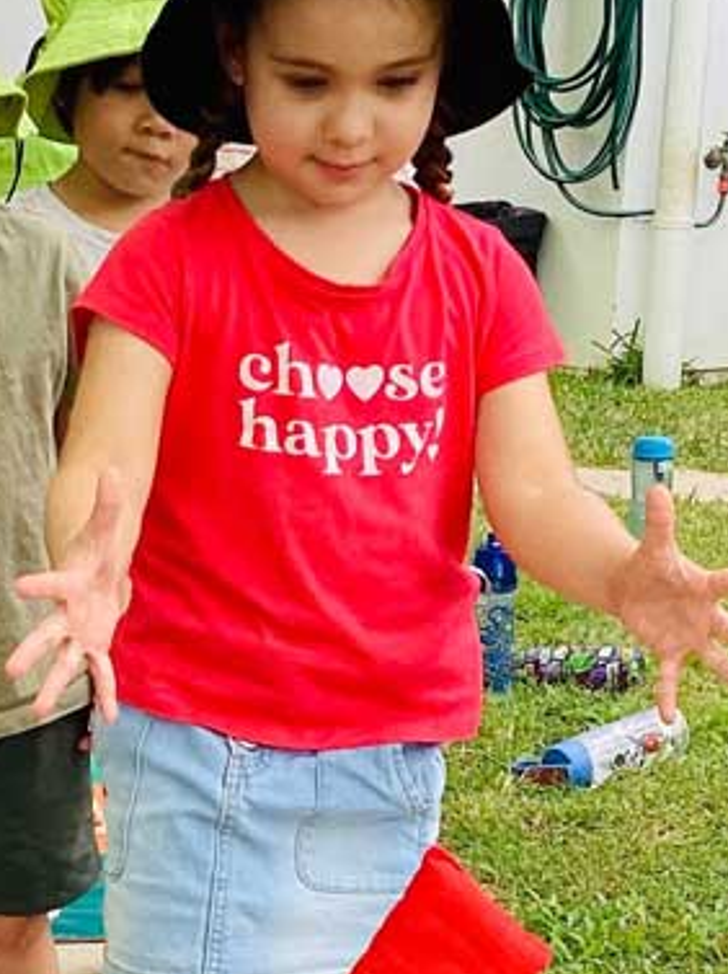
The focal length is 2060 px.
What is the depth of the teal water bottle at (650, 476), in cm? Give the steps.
Opposite edges: (644, 434), (642, 530)
Real size ≈ 18.3 cm
Apparent size = √((644 - 642)² + (530 - 434)²) = 96 px
Depth = focal length × real size / apparent size = 2060 × 18.3 / 96 = 392.7 cm
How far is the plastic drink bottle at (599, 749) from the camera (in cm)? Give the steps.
Opposite edges: (521, 781), (681, 715)
Real size ≈ 32.8 cm
Apparent size = √((681 - 521)² + (781 - 715)²) = 173 px
Depth = focal length × real size / apparent size = 2060 × 32.8 / 173 = 390.6 cm
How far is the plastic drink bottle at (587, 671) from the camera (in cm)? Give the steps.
Opposite edges: (516, 668), (643, 668)
Real size ≈ 27.7 cm
Apparent size = 643 - 516 = 127 px
Depth = focal length × real size / apparent size = 2060 × 27.7 / 127 = 449.3 cm
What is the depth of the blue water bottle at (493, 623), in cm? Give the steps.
Opposite edges: (492, 534), (503, 693)
Real size ≈ 33.5 cm
Apparent size = √((503 - 492)² + (693 - 534)²) = 159 px
Depth = focal length × real size / apparent size = 2060 × 33.5 / 159 = 434.0 cm
